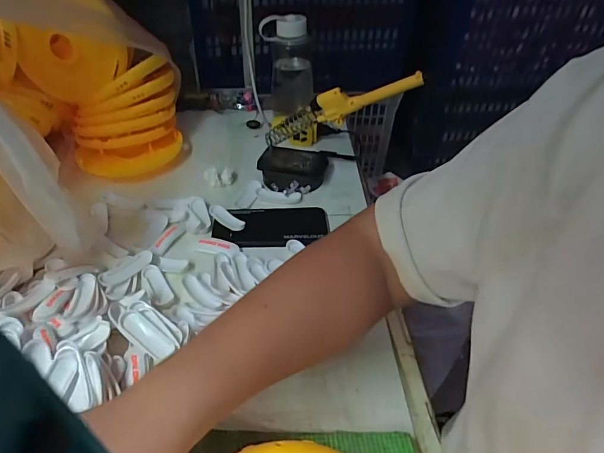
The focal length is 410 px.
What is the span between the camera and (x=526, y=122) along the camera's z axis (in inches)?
10.19

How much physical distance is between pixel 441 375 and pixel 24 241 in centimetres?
101.2

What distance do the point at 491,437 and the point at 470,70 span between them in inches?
61.01

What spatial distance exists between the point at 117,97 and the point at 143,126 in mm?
60

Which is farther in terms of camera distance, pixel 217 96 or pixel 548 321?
pixel 217 96

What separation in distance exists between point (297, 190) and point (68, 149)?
40.0 centimetres

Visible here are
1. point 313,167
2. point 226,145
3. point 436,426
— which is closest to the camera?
point 436,426

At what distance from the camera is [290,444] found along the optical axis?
316mm

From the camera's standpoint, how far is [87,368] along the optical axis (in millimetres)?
353

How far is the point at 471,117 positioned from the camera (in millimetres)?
1607

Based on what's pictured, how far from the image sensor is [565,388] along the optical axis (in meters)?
0.215

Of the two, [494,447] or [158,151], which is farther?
[158,151]

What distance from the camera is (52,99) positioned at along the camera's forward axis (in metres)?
0.649

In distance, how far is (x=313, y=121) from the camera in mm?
615

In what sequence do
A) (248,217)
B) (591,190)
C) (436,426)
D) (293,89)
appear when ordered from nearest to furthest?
(591,190), (436,426), (248,217), (293,89)

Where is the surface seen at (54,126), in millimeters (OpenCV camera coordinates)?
(-430, -174, 670)

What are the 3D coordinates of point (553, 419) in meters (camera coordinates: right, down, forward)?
(0.126, 0.098, 0.220)

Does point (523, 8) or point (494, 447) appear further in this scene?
point (523, 8)

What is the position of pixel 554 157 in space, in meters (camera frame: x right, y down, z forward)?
(0.138, -0.038, 0.240)

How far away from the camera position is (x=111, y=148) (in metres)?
0.677

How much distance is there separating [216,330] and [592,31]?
1747mm

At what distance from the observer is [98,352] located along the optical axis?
37.9cm

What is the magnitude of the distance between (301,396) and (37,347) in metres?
0.249
